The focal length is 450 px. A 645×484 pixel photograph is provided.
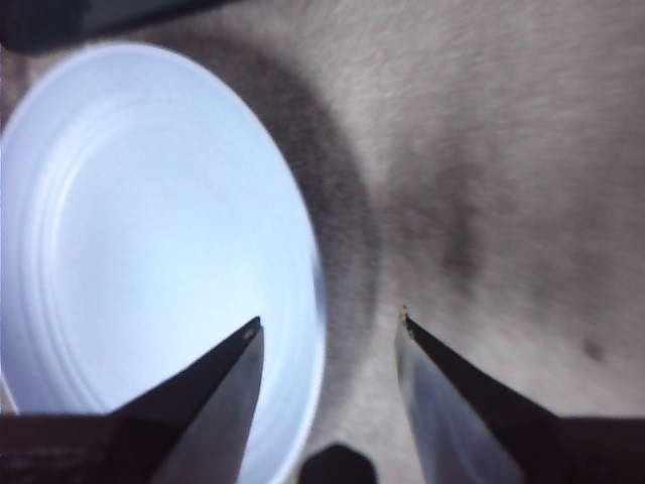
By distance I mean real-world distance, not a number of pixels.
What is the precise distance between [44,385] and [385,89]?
0.209m

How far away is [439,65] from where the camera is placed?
0.148 meters

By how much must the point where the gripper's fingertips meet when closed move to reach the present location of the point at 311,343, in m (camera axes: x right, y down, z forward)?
(-0.008, 0.008, 0.044)

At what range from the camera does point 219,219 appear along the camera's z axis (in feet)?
0.617

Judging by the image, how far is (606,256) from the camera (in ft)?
0.426

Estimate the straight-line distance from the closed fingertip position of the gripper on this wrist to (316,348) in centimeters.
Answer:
4.3

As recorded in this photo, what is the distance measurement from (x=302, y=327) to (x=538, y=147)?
0.330 feet

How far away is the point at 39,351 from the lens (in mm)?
226

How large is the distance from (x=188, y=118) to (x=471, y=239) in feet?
0.400

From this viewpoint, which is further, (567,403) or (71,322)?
(71,322)

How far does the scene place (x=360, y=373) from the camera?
168mm

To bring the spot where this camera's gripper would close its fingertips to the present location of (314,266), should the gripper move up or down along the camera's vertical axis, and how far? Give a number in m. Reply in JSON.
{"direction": "up", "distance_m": 0.020}

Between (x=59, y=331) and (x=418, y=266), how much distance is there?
0.186 meters

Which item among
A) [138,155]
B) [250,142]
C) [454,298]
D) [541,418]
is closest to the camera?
[541,418]

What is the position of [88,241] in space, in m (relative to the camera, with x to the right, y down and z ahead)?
(-0.120, 0.000, 0.226)

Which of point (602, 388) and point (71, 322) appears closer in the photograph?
point (602, 388)

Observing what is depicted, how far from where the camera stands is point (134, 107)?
0.651ft

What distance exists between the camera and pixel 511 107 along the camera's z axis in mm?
139

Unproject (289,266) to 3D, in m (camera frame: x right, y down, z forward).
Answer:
(-0.016, 0.010, 0.173)

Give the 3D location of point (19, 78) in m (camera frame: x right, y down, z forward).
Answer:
(-0.171, -0.090, 0.250)

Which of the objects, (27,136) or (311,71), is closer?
(311,71)

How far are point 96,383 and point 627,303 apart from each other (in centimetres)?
22.3

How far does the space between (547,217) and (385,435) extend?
0.094m

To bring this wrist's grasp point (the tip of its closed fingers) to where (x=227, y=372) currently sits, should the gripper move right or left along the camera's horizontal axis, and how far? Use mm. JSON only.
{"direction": "left", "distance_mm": 23}

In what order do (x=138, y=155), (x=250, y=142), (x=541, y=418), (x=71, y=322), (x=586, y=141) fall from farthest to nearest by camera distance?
(x=71, y=322), (x=138, y=155), (x=250, y=142), (x=586, y=141), (x=541, y=418)

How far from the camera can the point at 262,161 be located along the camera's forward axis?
17.5 centimetres

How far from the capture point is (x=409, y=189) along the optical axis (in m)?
0.155
